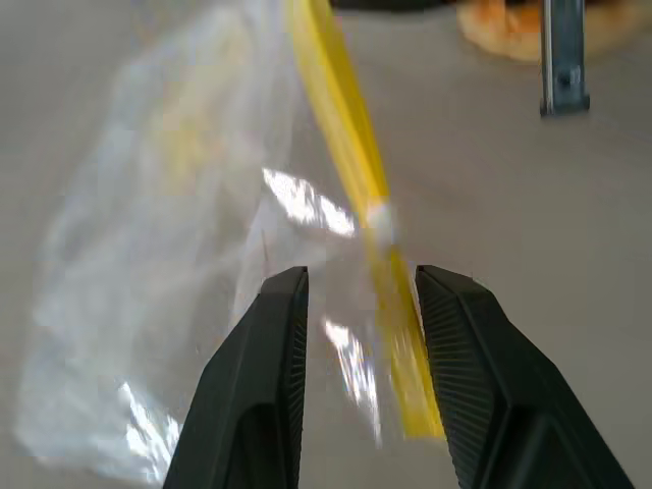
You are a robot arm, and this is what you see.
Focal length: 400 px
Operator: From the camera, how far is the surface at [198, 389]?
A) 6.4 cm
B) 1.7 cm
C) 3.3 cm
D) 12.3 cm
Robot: A
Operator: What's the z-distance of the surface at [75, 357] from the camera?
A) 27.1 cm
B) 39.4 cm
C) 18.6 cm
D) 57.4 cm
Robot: C
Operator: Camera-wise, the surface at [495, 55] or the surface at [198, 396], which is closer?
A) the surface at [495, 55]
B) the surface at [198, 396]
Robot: B
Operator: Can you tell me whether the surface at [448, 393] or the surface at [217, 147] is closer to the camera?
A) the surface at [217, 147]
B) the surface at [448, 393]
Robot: B
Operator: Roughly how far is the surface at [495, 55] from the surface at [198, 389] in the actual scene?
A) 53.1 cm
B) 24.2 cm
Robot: B
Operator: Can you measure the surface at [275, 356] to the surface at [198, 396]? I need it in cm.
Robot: 1.4 cm
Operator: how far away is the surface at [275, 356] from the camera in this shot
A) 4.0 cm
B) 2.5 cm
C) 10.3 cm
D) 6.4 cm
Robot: D
